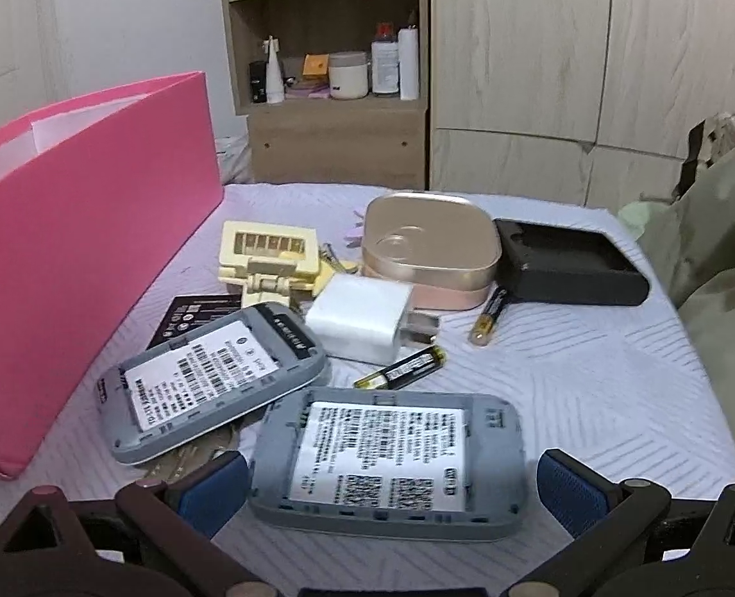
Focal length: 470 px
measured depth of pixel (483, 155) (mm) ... 1078
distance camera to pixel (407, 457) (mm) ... 156
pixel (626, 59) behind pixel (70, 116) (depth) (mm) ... 538
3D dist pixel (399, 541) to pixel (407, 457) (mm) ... 29
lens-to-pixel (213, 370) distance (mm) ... 185
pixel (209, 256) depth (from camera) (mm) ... 295
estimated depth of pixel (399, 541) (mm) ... 140
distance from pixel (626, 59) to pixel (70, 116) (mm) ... 1054
